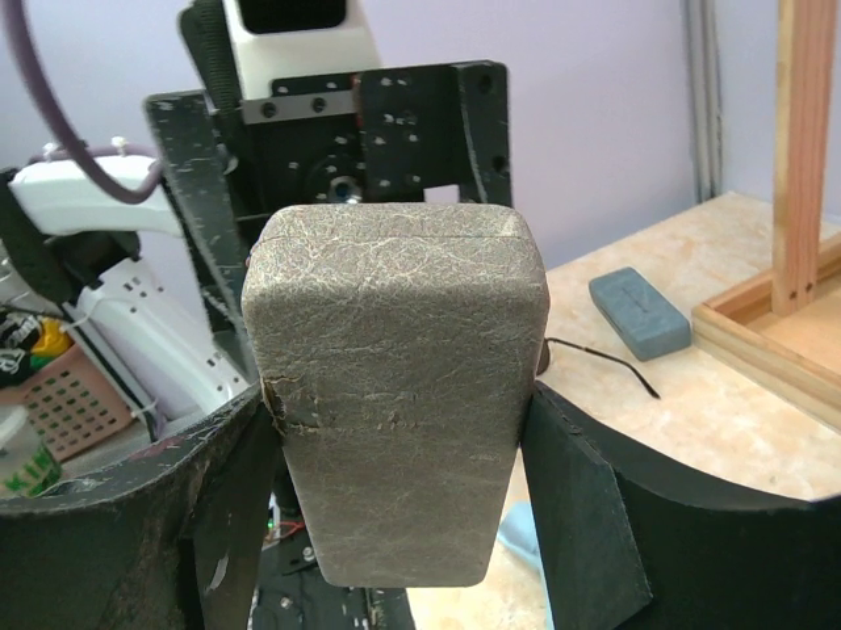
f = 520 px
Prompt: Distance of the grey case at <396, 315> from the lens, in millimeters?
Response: Around 105 millimeters.

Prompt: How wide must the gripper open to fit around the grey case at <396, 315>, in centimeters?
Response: 6.2 centimeters, roughly.

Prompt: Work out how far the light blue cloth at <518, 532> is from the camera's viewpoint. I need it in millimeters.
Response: It's roughly 484 millimeters from the lens.

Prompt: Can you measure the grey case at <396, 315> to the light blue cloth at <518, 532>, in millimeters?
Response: Just about 441 millimeters.

